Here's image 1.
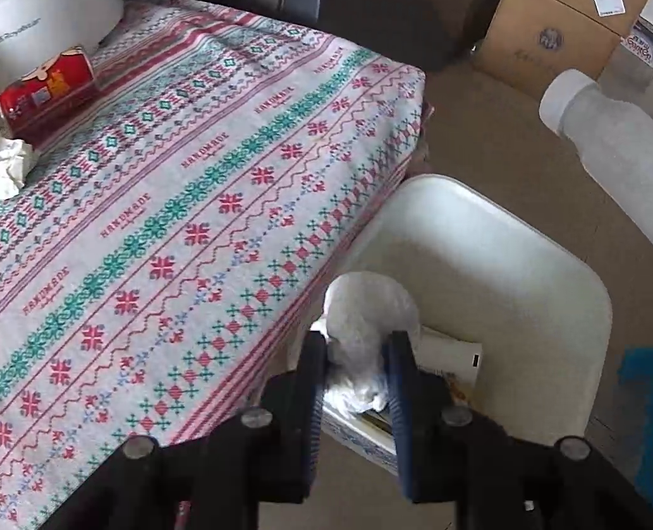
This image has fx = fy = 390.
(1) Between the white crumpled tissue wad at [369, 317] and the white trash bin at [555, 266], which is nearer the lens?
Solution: the white crumpled tissue wad
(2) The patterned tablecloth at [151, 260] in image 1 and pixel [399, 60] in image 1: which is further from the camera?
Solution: pixel [399, 60] in image 1
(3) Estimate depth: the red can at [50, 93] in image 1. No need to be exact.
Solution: 224 millimetres
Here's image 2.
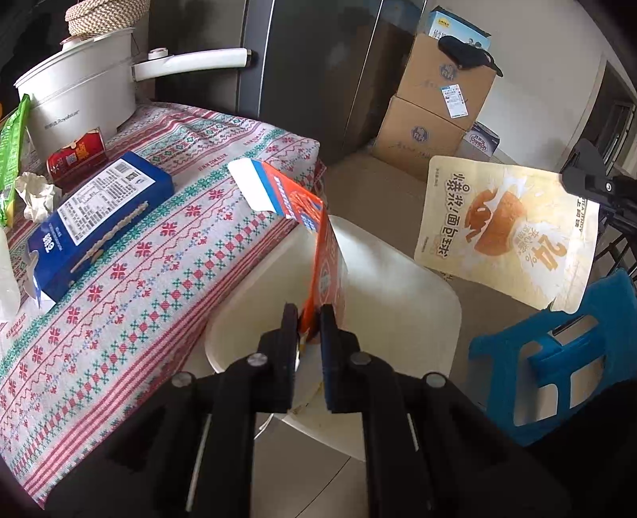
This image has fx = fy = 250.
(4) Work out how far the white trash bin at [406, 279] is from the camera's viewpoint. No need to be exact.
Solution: 286 millimetres
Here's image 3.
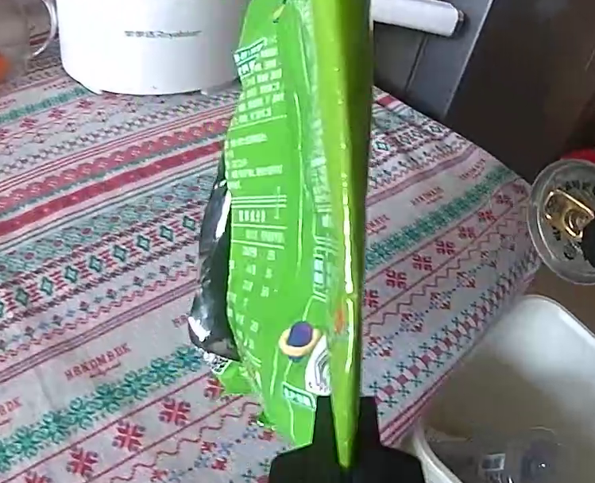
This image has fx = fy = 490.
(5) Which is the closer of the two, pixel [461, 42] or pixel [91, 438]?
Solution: pixel [91, 438]
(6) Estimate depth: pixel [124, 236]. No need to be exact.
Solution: 315 millimetres
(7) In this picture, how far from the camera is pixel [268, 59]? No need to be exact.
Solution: 139 millimetres
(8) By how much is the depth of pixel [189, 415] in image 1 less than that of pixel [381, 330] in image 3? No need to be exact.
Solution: 127 millimetres
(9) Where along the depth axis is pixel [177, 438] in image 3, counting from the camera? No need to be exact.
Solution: 225 millimetres
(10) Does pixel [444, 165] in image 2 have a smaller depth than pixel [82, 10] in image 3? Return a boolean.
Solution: true
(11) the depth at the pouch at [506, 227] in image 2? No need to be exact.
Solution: 126 millimetres
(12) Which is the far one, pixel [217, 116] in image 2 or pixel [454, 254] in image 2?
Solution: pixel [217, 116] in image 2
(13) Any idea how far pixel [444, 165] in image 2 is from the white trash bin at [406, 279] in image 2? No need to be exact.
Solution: 162 millimetres
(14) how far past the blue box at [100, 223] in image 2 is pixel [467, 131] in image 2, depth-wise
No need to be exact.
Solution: 574 millimetres
